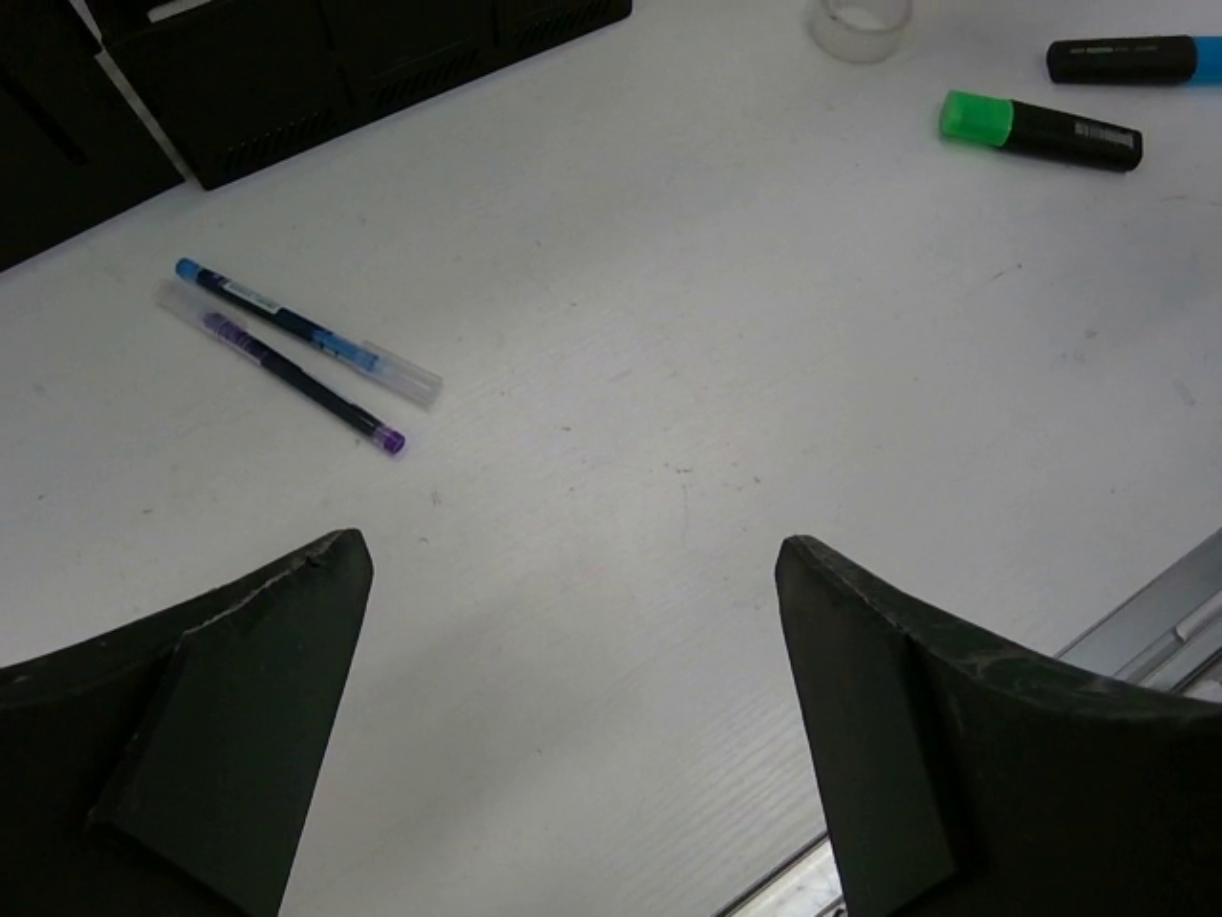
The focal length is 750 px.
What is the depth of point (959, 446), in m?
0.351
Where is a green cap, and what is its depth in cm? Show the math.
Position in the image: (978, 119)
Opposite edges: (941, 112), (1011, 125)
Span in pixels = sqrt((1011 - 941)^2 + (125 - 112)^2) = 71 px
Actual span: about 3.6 cm
Depth = focal length * actual span / span in pixels = 750 * 3.6 / 71 = 38.0 cm
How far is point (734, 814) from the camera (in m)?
0.300
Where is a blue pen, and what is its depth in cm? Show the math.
Position in the image: (371, 362)
Opposite edges: (177, 264), (438, 395)
Span in pixels = sqrt((438 - 177)^2 + (395 - 264)^2) = 292 px
Actual span: about 14.2 cm
Depth = focal length * actual span / span in pixels = 750 * 14.2 / 292 = 36.5 cm
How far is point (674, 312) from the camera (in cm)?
36.6
